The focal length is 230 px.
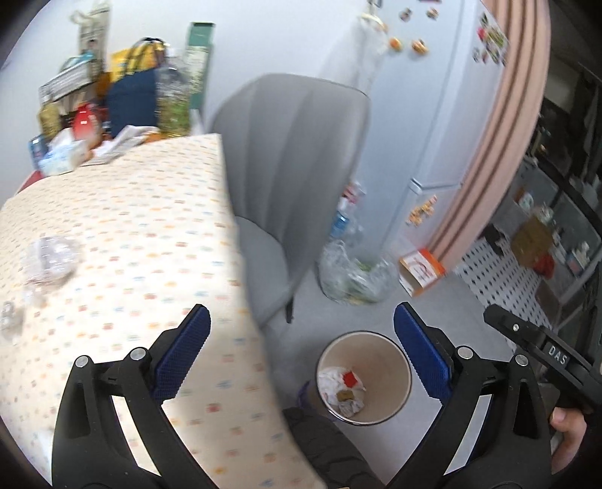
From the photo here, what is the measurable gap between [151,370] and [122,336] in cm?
15.1

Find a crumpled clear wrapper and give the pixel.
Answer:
(51, 258)

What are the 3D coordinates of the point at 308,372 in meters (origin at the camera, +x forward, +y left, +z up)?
(0.815, -0.030, -0.523)

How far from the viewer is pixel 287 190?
605 mm

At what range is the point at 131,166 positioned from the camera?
1.146 ft

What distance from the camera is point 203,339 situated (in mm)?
98

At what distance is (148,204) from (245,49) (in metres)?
0.81

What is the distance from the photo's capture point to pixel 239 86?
78.3cm

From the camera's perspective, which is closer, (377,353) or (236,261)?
(236,261)

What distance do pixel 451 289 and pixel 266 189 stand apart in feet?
4.22

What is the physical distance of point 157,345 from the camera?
2.72 inches

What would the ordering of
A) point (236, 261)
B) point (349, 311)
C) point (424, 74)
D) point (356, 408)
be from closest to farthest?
point (236, 261)
point (356, 408)
point (424, 74)
point (349, 311)

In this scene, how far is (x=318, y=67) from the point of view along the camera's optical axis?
0.84m

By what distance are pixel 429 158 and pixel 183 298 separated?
0.89 metres

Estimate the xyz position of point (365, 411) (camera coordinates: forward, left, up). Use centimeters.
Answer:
(52.4, -18.9, -50.0)

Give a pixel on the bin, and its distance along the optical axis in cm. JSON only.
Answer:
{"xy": [401, 363], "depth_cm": 49.3}

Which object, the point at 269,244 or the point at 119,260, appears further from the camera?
the point at 269,244

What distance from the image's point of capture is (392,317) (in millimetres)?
1047

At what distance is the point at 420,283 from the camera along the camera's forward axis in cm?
109.0
